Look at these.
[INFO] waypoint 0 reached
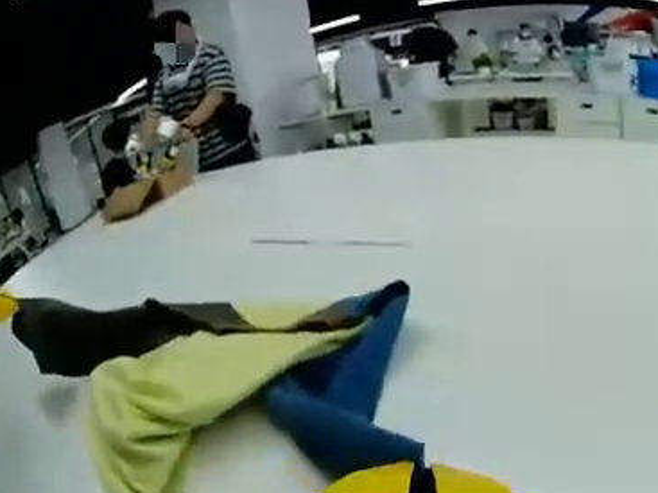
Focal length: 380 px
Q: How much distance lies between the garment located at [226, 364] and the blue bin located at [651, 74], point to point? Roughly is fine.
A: 255 centimeters
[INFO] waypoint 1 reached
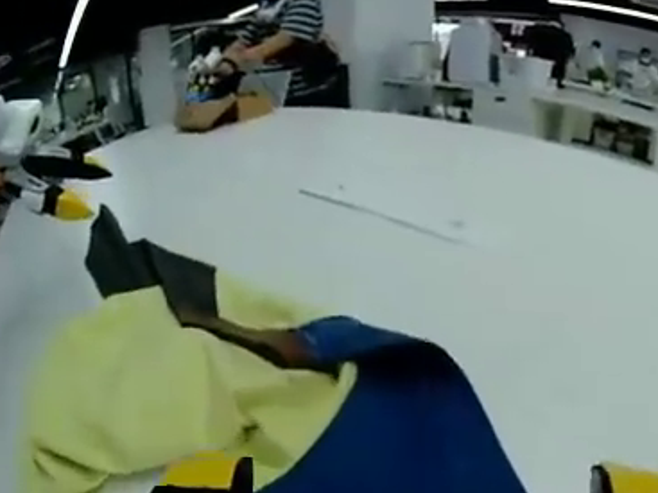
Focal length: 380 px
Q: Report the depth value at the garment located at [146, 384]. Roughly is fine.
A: 26 centimeters
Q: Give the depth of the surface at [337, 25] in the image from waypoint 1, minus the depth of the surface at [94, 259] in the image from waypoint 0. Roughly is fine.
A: 164 centimeters
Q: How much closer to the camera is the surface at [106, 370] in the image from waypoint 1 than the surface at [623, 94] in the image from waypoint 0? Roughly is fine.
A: 133 centimeters
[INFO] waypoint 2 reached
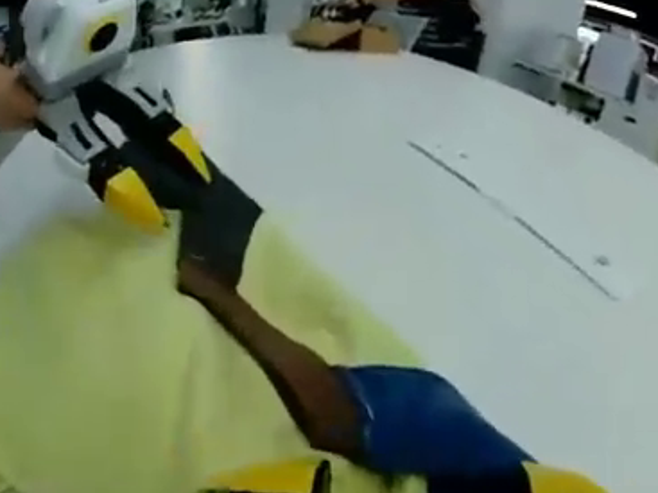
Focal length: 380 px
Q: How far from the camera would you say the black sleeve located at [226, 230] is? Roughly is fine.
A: 25 centimeters
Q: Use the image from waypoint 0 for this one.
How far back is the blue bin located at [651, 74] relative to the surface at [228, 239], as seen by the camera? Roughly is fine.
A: 80 centimeters
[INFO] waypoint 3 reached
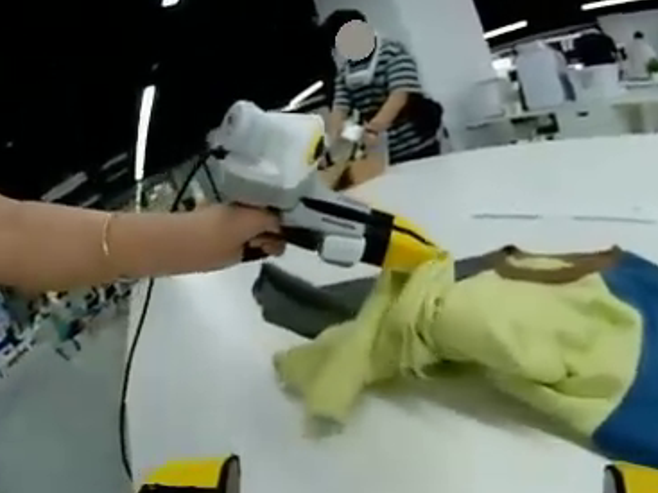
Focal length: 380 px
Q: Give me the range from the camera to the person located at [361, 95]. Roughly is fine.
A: 169 centimeters
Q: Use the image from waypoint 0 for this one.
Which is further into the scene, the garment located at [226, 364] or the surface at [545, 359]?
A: the garment located at [226, 364]
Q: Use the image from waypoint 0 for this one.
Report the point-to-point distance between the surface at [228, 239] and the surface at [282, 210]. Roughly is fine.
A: 13 centimeters
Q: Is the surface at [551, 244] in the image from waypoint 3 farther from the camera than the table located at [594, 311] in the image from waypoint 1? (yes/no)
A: yes
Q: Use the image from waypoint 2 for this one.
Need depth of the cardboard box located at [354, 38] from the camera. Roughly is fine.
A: 109 centimeters
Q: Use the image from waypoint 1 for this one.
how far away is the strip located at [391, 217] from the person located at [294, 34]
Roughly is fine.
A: 139 centimeters
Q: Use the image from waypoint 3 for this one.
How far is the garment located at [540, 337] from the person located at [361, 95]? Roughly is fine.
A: 167 centimeters
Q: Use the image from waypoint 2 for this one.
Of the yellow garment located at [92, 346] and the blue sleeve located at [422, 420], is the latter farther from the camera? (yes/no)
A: no
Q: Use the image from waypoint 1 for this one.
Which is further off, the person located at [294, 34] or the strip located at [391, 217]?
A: the person
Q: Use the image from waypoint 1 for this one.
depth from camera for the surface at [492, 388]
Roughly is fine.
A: 22 centimeters
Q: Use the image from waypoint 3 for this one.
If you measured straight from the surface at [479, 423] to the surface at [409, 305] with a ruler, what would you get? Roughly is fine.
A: 9 centimeters
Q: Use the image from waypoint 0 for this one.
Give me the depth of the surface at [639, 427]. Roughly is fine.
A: 16 centimeters
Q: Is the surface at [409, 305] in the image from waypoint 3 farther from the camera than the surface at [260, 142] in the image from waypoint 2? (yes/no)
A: no
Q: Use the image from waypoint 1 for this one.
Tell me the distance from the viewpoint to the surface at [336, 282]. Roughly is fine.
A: 36 centimeters
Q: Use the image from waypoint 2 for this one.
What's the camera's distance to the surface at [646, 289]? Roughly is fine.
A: 24 centimeters
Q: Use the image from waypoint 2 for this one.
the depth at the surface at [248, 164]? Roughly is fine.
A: 36 centimeters
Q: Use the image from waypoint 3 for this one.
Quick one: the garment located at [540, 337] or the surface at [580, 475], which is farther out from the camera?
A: the garment located at [540, 337]
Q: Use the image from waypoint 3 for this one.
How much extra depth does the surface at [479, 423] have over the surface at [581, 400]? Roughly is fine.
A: 3 centimeters
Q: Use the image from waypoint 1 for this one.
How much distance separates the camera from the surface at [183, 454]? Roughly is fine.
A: 20 centimeters
